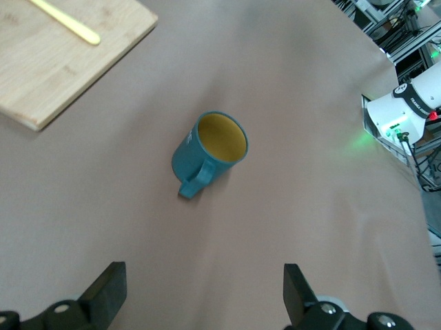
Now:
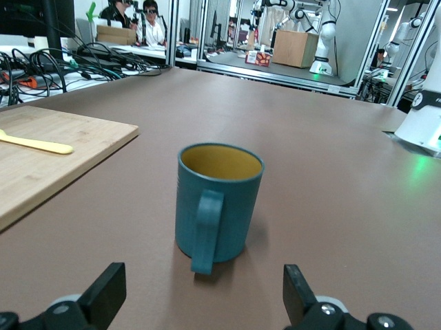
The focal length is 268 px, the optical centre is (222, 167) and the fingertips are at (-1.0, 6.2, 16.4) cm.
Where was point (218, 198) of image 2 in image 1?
[211, 169]
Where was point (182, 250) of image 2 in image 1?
[175, 173]
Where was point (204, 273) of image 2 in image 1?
[187, 197]
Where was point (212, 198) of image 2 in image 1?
[208, 169]
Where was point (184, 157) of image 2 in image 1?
[199, 121]
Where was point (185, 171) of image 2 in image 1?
[198, 141]
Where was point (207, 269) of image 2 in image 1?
[189, 196]
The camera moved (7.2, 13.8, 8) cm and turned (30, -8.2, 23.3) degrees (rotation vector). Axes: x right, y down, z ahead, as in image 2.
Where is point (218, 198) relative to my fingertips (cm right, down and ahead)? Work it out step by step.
In image 1: (211, 169)
Lens distortion: small
Without the rotation = (211, 169) rotated by (-30, 8.2, -23.3) degrees = (285, 317)
Parallax in y = 317 - 198 = 119 px
Pixels from centre = 317 - 167 = 150 px
Depth = (focal length * move down - pixels from centre * move ahead) / parallax = (268 * 13.8 - 150 * 8) / 119 = (3698.4 - 1200) / 119 = 2498.4 / 119 = 21.0 cm
Right of the camera = (x - centre x) * depth / focal length = (218 - 222) * 21.0 / 268 = -0.3 cm
Down from the camera = (y - centre y) * depth / focal length = (198 - 167) * 21.0 / 268 = 2.4 cm
From the fingertips = (right, down, depth) - fingertips = (-0.3, 2.4, 21.0) - (-1.0, 6.2, 16.4) = (0.7, -3.8, 4.6) cm
Is that point where the fingertips would close? no
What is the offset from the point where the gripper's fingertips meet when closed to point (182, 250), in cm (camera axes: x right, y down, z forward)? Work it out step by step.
In image 1: (175, 173)
Lens distortion: small
Without the rotation = (175, 173) rotated by (-30, 8.2, -23.3) degrees = (248, 339)
Parallax in y = 339 - 250 = 89 px
Pixels from centre = 339 - 167 = 172 px
Depth = (focal length * move down - pixels from centre * move ahead) / parallax = (268 * 13.8 - 172 * 8) / 89 = (3698.4 - 1376) / 89 = 2322.4 / 89 = 26.1 cm
Right of the camera = (x - centre x) * depth / focal length = (182 - 222) * 26.1 / 268 = -3.9 cm
Down from the camera = (y - centre y) * depth / focal length = (250 - 167) * 26.1 / 268 = 8.1 cm
From the fingertips = (right, down, depth) - fingertips = (-3.9, 8.1, 26.1) - (-1.0, 6.2, 16.4) = (-2.9, 1.9, 9.7) cm
Is that point where the fingertips would close? no
